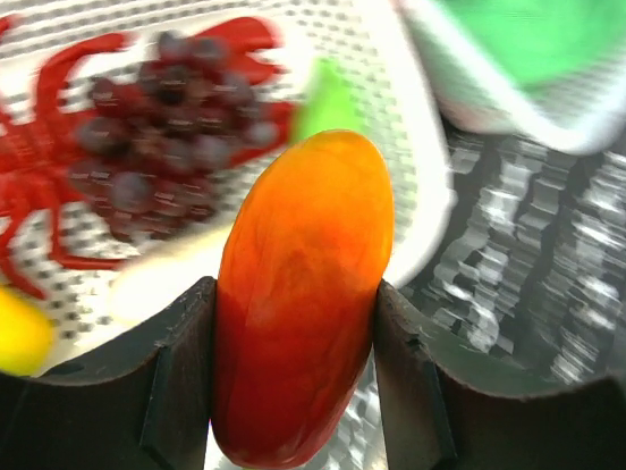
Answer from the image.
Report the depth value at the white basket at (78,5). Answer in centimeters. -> 26.4 cm
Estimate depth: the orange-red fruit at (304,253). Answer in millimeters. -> 119 mm
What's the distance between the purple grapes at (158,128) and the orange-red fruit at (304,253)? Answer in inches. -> 6.1 in
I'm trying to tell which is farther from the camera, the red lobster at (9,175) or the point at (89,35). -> The point at (89,35)
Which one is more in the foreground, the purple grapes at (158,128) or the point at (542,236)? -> The purple grapes at (158,128)
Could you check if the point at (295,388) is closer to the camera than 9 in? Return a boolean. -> True
